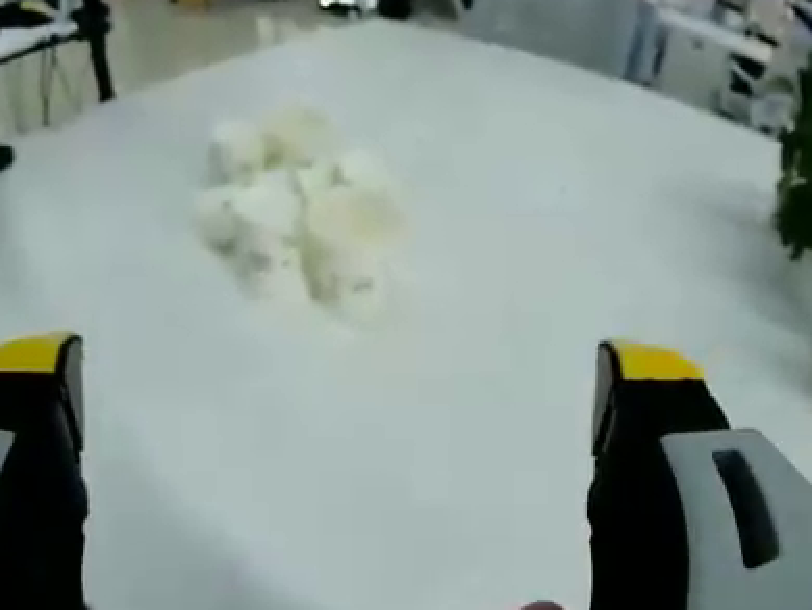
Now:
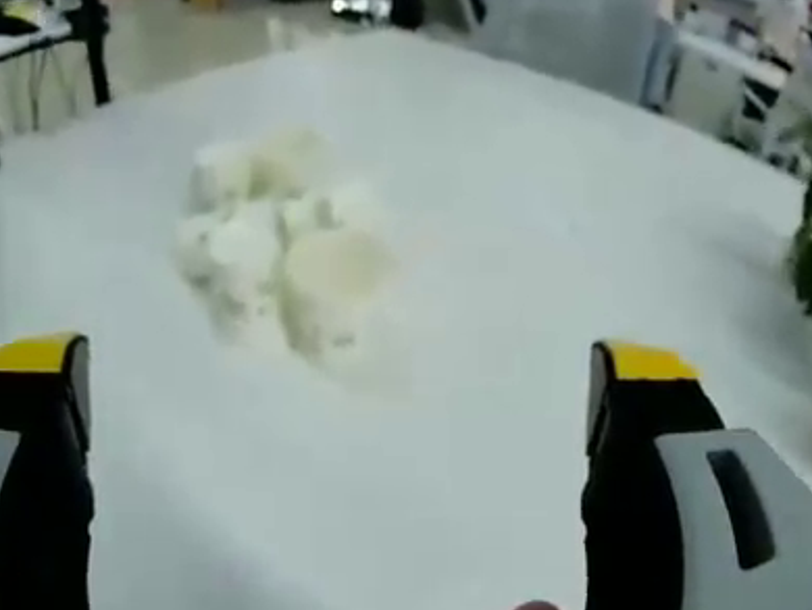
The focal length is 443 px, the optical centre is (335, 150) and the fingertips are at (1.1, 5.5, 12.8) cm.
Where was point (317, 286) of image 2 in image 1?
[336, 235]
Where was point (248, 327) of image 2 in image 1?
[273, 279]
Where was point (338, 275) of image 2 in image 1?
[354, 224]
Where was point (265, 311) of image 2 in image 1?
[289, 263]
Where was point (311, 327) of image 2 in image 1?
[330, 278]
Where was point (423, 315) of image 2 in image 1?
[430, 269]
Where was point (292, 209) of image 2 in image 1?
[305, 176]
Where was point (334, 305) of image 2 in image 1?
[352, 251]
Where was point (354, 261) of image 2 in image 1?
[368, 214]
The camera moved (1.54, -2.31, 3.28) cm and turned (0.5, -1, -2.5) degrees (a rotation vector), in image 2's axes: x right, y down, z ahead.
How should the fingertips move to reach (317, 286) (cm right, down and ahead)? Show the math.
Match in image 1: (336, 235)
Lens distortion: small
Corrected for the turn = (336, 235) rotated by (-0.5, 1, 2.5) degrees = (340, 239)
Disparity in y = 239 − 286 = -47 px
Pixels from centre = 239 − 150 = 89 px
Depth = (focal length × move down − pixels from centre × move ahead) / disparity = (443 × (-2.31) − 89 × 3.28) / (-47) = (-1023.33 − 291.92) / (-47) = -1315.25 / (-47) = 28.0 cm
Right of the camera ≈ -1.1 cm
Down from the camera ≈ 8.8 cm
Offset = (right, down, depth) − fingertips = (-1.1, 8.8, 28.0) − (1.1, 5.5, 12.8) = (-2.2, 3.3, 15.2) cm
If I closed now, would that point be between the fingertips? no
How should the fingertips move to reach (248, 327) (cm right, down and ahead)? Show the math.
Match in image 1: (273, 279)
Lens distortion: too large to triangulate
Estimated depth ≈ 29.4 cm
Right of the camera ≈ -6.2 cm
Down from the camera ≈ 12.7 cm
Offset = (right, down, depth) − fingertips = (-6.2, 12.7, 29.4) − (1.1, 5.5, 12.8) = (-7.3, 7.2, 16.6) cm
If I closed now, would that point be between the fingertips? no
